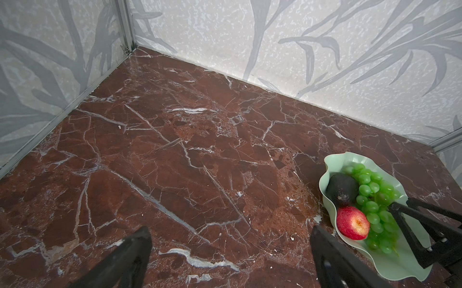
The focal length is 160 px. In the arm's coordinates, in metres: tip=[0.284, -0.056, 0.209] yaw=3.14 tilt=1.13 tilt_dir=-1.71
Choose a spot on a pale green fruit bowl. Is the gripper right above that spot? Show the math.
Pale green fruit bowl: pixel (390, 264)
Where the gripper would land: (193, 260)
Error right in the picture ≈ 0.330 m
Error up in the picture ≈ -0.007 m
Picture right, in the arm's axes = (cos(yaw), sin(yaw)) = (cos(3.14), sin(3.14)) = (-1.000, 0.002)
Picture up, in the arm's axes = (-sin(yaw), cos(yaw)) = (-0.002, -1.000)
Move = error right × picture right + error up × picture up = 0.330 × (-1.000, 0.002) + (-0.007) × (-0.002, -1.000) = (-0.330, 0.008) m
New position = tip + move = (0.284, -0.056) + (-0.330, 0.008) = (-0.046, -0.048) m
Distance to move = √((-0.330)² + 0.008²) = 0.330 m
Lined up (within 0.02 m)? 0.330 ≥ 0.02, so no
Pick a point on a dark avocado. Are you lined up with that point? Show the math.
Dark avocado: pixel (342, 189)
Where the gripper would land: (193, 260)
Error right in the picture ≈ 0.285 m
Error up in the picture ≈ 0.110 m
Picture right, in the arm's axes = (cos(yaw), sin(yaw)) = (cos(3.14), sin(3.14)) = (-1.000, 0.002)
Picture up, in the arm's axes = (-sin(yaw), cos(yaw)) = (-0.002, -1.000)
Move = error right × picture right + error up × picture up = 0.285 × (-1.000, 0.002) + 0.110 × (-0.002, -1.000) = (-0.285, -0.109) m
New position = tip + move = (0.284, -0.056) + (-0.285, -0.109) = (-0.001, -0.165) m
Distance to move = √((-0.285)² + (-0.109)²) = 0.305 m
Lined up (within 0.02 m)? 0.305 ≥ 0.02, so no
